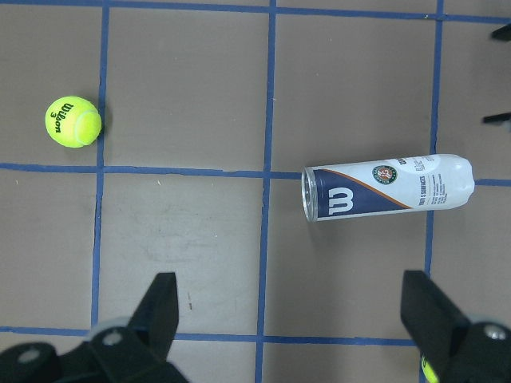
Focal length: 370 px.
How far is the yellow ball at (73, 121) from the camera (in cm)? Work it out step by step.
Actual span ~ 6.8 cm
Edge pixels: (73, 96), (73, 148)
Span in the image = 148 - 96 = 52 px
Depth = focal length * actual span / span in the image = 370 * 6.8 / 52 = 48.4 cm
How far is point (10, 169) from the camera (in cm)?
53.1
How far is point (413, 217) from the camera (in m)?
0.543
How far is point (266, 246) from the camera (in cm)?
53.9
